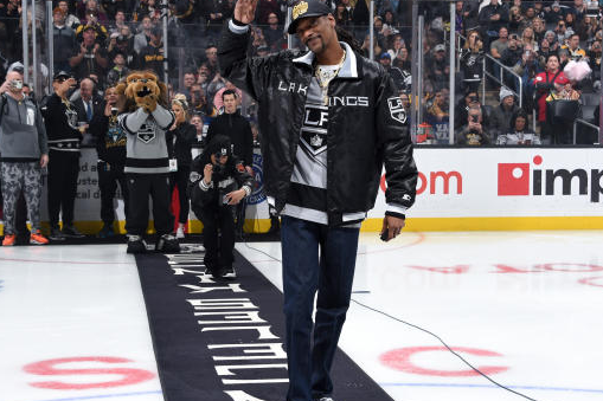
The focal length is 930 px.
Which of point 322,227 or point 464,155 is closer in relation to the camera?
point 322,227

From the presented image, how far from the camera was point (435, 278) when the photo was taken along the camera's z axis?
7.94 meters

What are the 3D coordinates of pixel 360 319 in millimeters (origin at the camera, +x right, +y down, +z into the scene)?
(387, 782, 6091)

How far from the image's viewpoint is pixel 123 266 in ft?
27.8

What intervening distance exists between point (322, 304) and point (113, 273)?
458 cm

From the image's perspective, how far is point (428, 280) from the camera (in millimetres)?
7811

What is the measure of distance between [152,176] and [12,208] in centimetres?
202

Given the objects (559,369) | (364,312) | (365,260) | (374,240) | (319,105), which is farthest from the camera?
(374,240)

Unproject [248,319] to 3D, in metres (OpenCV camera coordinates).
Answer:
(-0.34, 0.76, 5.93)

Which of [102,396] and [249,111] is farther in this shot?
[249,111]

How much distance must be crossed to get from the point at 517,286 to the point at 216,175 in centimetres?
258

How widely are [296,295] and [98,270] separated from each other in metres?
4.93

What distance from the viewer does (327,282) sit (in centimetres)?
381

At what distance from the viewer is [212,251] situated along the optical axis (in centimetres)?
754

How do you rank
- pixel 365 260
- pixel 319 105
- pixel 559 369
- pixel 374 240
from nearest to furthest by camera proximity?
pixel 319 105 < pixel 559 369 < pixel 365 260 < pixel 374 240

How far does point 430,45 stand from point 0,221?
5.47m

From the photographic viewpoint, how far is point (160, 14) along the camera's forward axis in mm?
10956

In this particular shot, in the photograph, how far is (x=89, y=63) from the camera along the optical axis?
10775 mm

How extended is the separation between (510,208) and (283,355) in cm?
721

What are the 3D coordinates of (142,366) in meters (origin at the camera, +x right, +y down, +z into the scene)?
(-0.82, 0.86, 4.83)

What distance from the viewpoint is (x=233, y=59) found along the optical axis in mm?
3728

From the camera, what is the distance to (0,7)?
11.4 m

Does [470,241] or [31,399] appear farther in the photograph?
[470,241]
